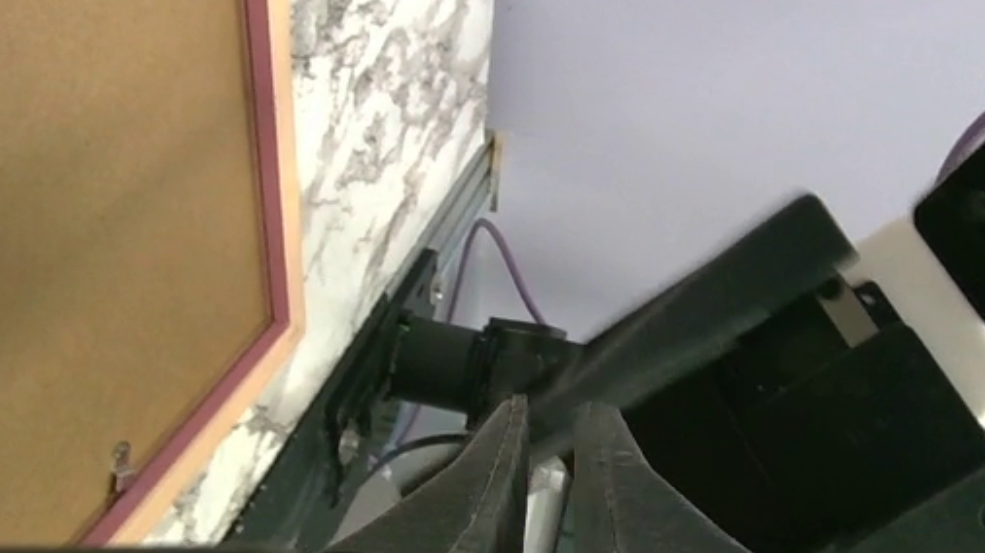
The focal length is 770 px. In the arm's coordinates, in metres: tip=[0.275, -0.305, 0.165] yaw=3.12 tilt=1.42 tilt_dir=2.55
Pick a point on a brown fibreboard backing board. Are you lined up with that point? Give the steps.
Brown fibreboard backing board: at (117, 285)
Spot straight below the gripper: left of the picture
Offset right in the picture ≈ 0.016 m
Offset up in the picture ≈ -0.070 m
Picture right, in the arm's axes = (cos(yaw), sin(yaw)) = (cos(3.12), sin(3.12)) = (-1.000, 0.022)
Picture up, in the arm's axes = (-sin(yaw), cos(yaw)) = (-0.022, -1.000)
Move = offset right · picture right + offset up · picture up = 0.016 · (-1.000, 0.022) + (-0.070) · (-0.022, -1.000) = (-0.014, 0.070) m
Goal = tip + move = (0.275, -0.305) + (-0.014, 0.070) = (0.261, -0.235) m
Distance to move = √((-0.014)² + 0.070²) = 0.071 m
Lined up (within 0.02 m)? 0.071 ≥ 0.02, so no
